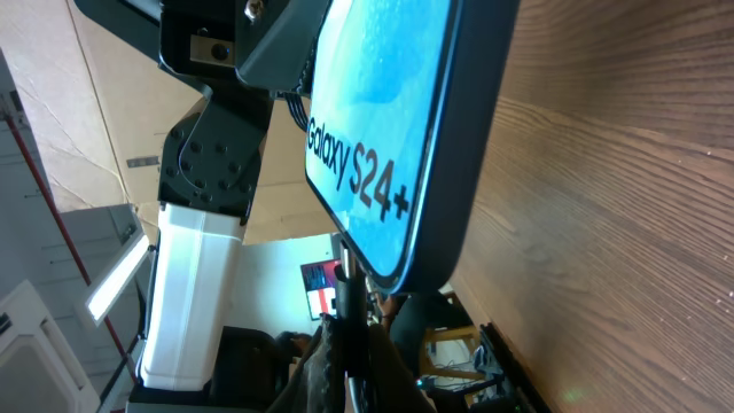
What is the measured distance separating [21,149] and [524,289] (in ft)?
14.04

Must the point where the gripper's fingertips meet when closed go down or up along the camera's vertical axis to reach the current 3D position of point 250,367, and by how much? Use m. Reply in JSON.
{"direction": "down", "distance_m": 0.120}

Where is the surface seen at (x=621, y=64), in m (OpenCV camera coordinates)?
(0.194, -0.106, 0.278)

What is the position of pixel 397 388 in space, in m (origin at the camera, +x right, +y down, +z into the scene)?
(0.006, 0.031, 0.062)

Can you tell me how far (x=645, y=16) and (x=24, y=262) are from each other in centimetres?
449.4

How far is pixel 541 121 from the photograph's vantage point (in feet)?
1.27

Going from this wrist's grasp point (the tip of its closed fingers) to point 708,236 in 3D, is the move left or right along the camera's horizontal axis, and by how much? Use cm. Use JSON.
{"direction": "right", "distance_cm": 22.0}

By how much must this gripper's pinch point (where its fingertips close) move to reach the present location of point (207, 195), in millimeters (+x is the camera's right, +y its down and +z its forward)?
(-97, -41, 136)

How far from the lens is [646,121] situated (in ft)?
0.87

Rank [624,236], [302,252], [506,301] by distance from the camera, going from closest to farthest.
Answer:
[624,236] → [506,301] → [302,252]

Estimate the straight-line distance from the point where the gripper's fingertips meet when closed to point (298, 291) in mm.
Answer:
3589

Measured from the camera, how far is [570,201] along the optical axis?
1.190 feet

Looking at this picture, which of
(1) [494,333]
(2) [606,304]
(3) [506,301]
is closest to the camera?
(2) [606,304]

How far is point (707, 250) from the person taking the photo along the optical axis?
0.24 m

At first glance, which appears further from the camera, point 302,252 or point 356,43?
point 302,252

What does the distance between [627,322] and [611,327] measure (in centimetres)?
2.4

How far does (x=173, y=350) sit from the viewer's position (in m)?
0.28

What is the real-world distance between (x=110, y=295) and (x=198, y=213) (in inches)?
150.28

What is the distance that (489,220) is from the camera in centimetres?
55.2

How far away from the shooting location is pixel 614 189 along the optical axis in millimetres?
304

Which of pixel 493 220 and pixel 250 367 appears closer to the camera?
pixel 250 367

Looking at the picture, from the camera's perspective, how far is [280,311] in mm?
3534

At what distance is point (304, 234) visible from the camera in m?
1.02

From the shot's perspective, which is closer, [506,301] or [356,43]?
[356,43]

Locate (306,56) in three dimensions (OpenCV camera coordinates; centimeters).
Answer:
(-2.1, -5.5, 13.7)

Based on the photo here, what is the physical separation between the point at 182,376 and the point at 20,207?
13.784ft
